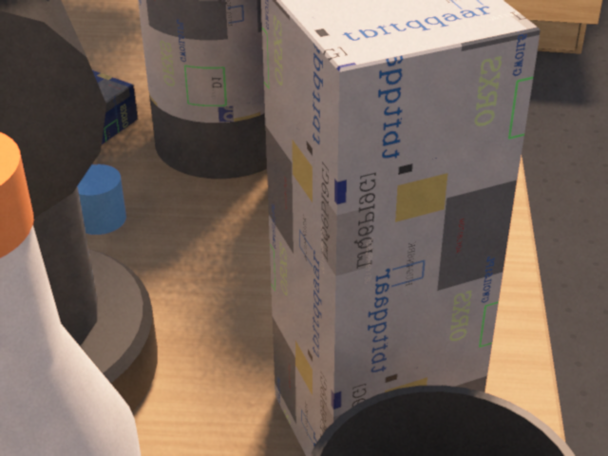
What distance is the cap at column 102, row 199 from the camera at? 553 millimeters or so.
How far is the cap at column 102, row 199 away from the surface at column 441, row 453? They're about 269 millimeters apart.
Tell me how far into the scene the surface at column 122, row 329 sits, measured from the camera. About 457 millimeters.
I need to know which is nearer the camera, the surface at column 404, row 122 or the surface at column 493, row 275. The nearer one is the surface at column 404, row 122.
